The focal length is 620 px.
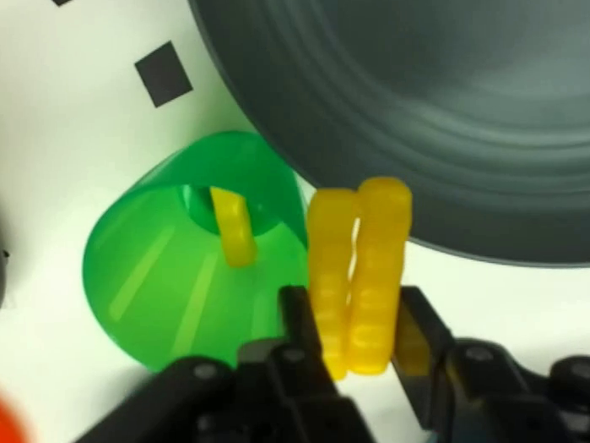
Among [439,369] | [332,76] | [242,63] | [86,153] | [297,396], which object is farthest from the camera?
[86,153]

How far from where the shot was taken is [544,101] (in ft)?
0.773

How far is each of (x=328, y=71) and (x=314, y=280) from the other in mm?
98

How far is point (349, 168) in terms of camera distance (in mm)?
230

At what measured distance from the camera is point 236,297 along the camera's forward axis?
0.247m

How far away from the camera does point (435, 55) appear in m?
0.230

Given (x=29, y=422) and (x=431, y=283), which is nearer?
(x=431, y=283)

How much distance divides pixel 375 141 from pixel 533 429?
15.3 cm

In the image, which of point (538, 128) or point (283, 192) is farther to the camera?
point (538, 128)

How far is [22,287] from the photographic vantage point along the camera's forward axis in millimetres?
297

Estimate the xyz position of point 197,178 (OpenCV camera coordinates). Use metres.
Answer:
(-0.030, -0.013, 0.191)

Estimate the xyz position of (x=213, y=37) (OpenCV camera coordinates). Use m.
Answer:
(-0.026, -0.059, 0.200)

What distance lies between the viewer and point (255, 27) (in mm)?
214

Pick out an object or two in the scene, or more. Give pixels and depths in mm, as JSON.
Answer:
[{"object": "green cup", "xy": [162, 281], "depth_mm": 240}, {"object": "single stick", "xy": [236, 231], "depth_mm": 249}]

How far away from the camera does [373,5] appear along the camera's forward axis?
0.731 ft

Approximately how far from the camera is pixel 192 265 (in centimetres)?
25.6

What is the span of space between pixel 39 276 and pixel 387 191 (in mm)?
205

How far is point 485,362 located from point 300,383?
1.52 inches
